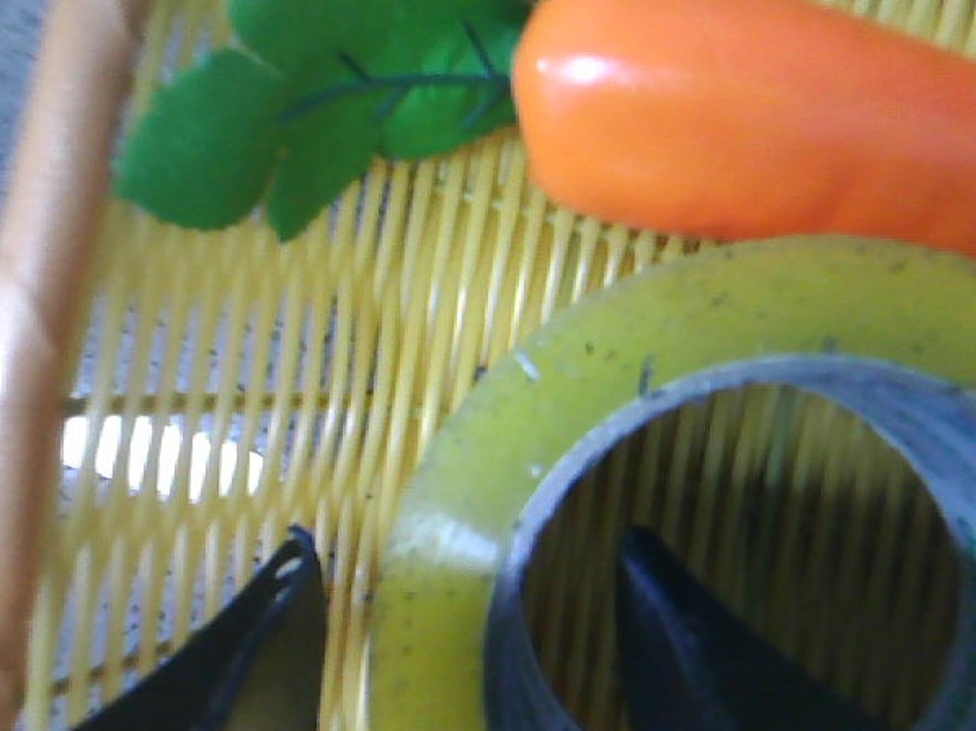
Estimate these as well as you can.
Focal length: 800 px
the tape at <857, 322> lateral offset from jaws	right 5 centimeters
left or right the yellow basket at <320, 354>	left
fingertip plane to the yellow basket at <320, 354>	4 centimeters
